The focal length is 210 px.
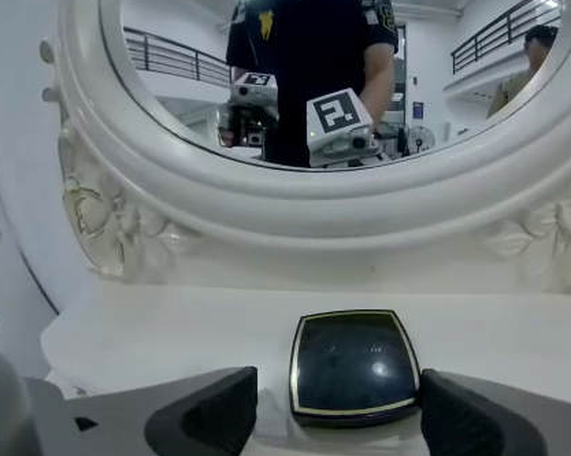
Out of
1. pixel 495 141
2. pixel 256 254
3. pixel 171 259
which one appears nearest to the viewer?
pixel 495 141

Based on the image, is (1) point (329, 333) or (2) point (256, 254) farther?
(2) point (256, 254)

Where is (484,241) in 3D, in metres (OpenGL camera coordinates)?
(0.139, -0.004, -0.105)

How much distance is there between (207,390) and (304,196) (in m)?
0.106

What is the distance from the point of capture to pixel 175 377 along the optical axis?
0.120 metres

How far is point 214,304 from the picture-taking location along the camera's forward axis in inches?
7.24

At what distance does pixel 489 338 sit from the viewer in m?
0.084

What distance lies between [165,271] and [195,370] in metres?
0.127

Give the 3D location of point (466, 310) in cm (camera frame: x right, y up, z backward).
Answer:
(13.9, -6.0, -11.2)

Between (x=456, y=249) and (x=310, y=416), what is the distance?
5.66 inches

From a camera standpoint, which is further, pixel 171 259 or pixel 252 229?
pixel 171 259

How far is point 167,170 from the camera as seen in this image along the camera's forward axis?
0.148 metres

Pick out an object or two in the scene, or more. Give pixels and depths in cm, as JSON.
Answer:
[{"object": "black compact", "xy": [353, 366], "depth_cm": 8.4}]

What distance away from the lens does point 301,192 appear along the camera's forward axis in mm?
125

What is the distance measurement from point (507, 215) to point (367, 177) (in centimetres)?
9.6

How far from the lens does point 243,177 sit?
0.138 metres

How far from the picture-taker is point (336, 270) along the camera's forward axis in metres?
0.152

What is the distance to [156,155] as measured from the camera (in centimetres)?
14.9
